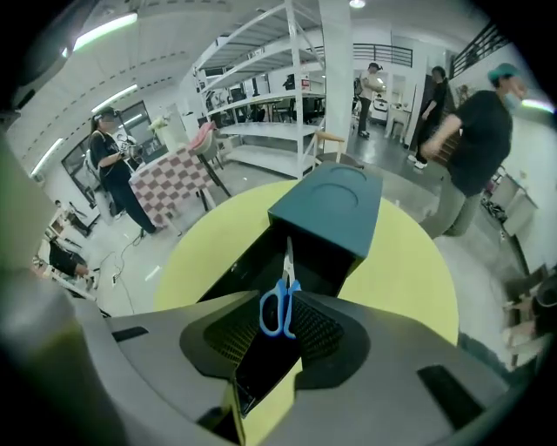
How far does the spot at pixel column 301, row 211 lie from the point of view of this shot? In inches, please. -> 7.3 in
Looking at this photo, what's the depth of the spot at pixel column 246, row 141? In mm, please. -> 2445 mm
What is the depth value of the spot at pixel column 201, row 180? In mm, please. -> 1108 mm
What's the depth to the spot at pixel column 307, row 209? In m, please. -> 0.186 m
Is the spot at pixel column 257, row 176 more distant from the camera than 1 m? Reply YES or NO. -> YES
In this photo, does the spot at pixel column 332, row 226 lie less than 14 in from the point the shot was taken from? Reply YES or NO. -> YES
